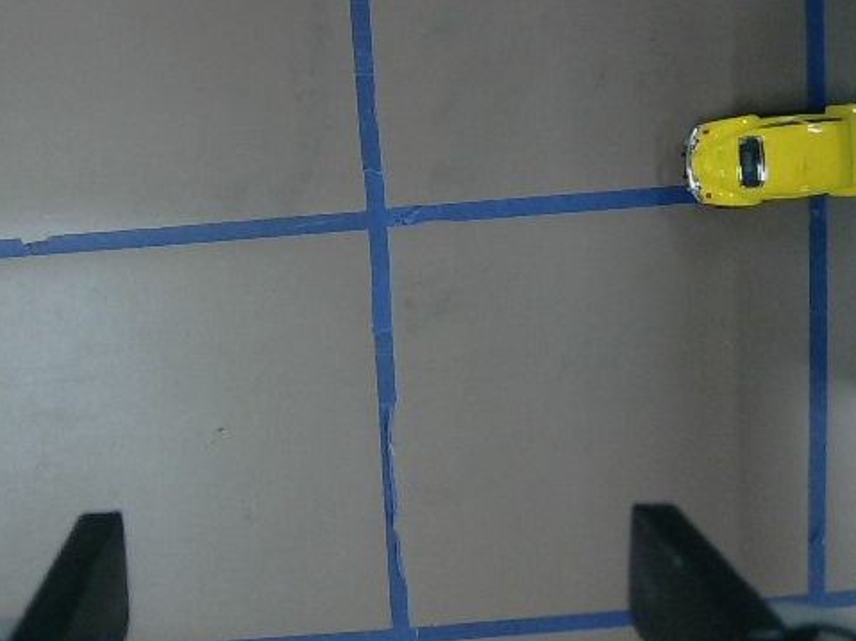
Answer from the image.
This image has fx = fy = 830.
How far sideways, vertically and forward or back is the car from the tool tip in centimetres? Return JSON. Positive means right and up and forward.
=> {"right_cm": 20.9, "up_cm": 6.2, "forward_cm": 26.8}
